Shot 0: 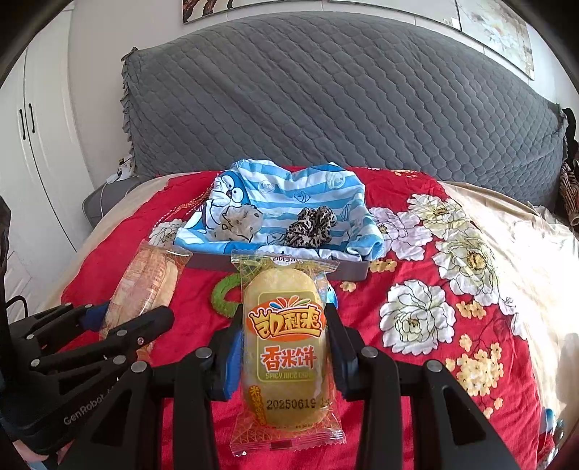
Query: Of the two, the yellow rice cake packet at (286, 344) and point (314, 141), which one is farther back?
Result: Looks like point (314, 141).
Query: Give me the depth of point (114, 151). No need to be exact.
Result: Point (114, 151) sits about 0.94 m away.
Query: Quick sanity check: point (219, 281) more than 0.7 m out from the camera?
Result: No
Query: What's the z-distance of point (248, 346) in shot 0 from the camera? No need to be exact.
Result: I'd estimate 0.09 m.
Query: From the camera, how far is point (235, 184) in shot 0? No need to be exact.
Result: Somewhere near 0.47 m.
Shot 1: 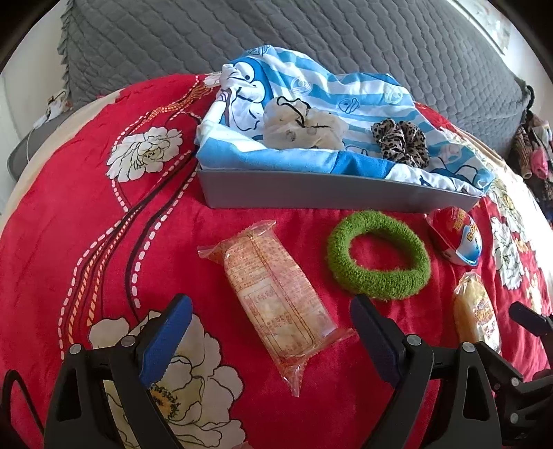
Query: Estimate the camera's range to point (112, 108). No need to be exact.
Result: It's roughly 0.24 m from the lens.
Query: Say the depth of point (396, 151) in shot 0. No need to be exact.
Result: About 0.60 m from the camera.
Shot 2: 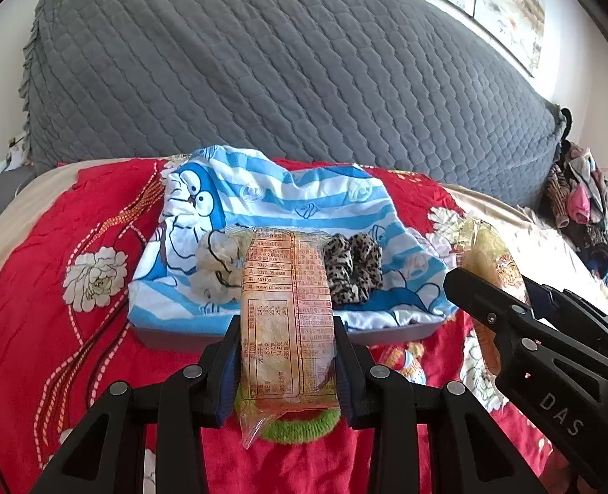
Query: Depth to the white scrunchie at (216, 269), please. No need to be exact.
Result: It's roughly 0.22 m from the lens.
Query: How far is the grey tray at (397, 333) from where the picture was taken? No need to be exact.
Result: It's about 0.22 m away.
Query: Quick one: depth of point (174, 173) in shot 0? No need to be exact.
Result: 0.74 m, roughly.
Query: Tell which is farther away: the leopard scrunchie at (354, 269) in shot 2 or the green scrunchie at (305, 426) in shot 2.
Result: The leopard scrunchie is further.
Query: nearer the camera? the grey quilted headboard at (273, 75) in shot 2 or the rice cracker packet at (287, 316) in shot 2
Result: The rice cracker packet, I think.
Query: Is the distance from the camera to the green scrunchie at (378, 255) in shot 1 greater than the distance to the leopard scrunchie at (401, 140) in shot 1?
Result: No
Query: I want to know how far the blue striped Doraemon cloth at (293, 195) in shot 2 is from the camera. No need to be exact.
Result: The depth is 0.35 m.
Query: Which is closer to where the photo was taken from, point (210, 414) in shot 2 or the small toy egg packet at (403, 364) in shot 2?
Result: The nearer one is point (210, 414) in shot 2.
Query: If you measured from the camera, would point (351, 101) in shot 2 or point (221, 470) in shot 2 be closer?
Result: Point (221, 470) in shot 2 is closer to the camera.
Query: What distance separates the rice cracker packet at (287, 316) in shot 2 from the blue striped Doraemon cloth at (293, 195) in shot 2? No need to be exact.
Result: Close to 0.27 m.
